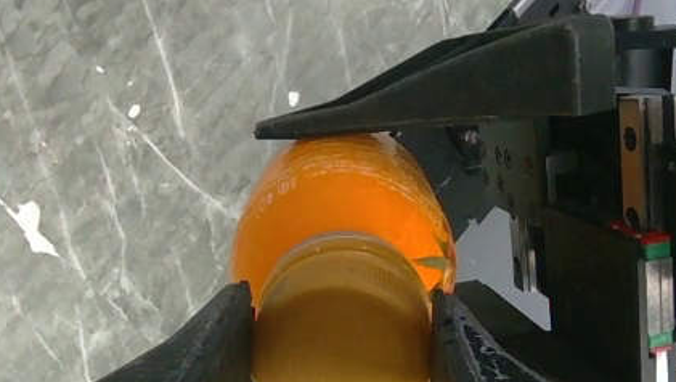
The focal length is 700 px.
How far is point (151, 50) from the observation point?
1.312 ft

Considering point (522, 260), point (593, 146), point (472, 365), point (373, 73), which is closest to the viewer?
point (472, 365)

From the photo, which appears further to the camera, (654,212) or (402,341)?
(654,212)

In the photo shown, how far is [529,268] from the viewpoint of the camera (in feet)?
0.795

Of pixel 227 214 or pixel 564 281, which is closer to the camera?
pixel 564 281

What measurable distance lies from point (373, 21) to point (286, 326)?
1.265 ft

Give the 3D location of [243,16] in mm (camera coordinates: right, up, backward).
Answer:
(-57, 106, -431)

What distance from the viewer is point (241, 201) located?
451mm

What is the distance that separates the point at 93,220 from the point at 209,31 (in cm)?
12.9

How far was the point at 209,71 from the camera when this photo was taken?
0.423 meters

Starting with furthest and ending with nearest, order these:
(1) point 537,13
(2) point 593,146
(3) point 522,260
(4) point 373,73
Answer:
(1) point 537,13 → (4) point 373,73 → (3) point 522,260 → (2) point 593,146

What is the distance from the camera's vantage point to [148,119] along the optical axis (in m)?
0.405

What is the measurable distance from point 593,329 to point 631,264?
30 millimetres

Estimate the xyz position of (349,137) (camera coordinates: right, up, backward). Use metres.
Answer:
(0.004, 0.016, -0.212)

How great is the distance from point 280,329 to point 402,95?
0.086m

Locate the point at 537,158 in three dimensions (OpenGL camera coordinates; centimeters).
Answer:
(6.0, 1.0, -20.6)

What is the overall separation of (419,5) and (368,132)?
0.336 meters

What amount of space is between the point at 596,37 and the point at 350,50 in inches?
13.51

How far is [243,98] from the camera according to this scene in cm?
43.9

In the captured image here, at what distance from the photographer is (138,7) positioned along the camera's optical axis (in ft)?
1.285

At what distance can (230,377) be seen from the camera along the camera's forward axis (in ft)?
0.334

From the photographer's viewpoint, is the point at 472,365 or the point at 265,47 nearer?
the point at 472,365

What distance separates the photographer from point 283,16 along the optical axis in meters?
0.448
